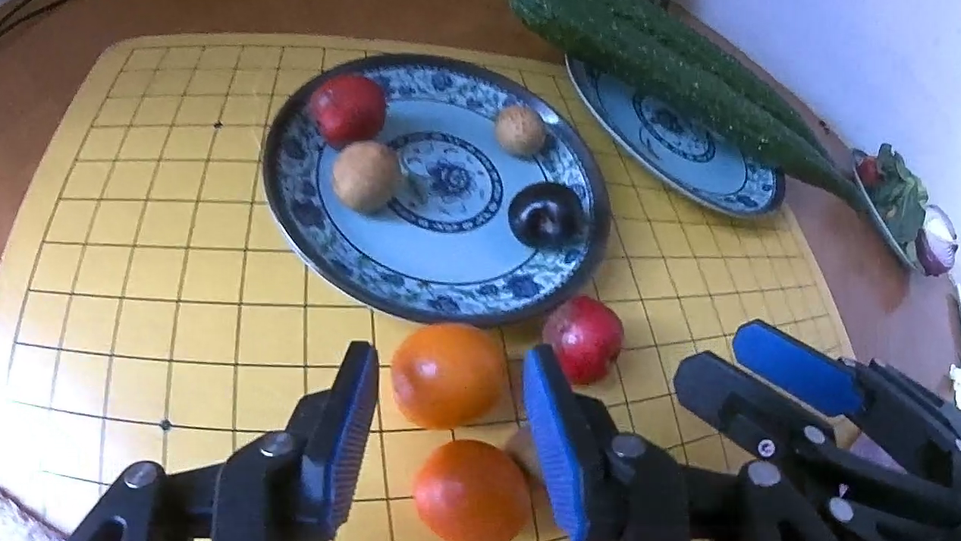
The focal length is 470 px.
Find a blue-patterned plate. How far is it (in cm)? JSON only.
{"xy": [468, 284], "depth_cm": 17.2}
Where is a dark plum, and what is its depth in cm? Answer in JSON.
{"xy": [541, 212], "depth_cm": 17.3}
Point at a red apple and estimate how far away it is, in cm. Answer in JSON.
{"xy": [350, 108], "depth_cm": 17.6}
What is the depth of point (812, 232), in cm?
27.3
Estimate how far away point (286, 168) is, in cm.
17.4
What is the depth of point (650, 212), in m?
0.23
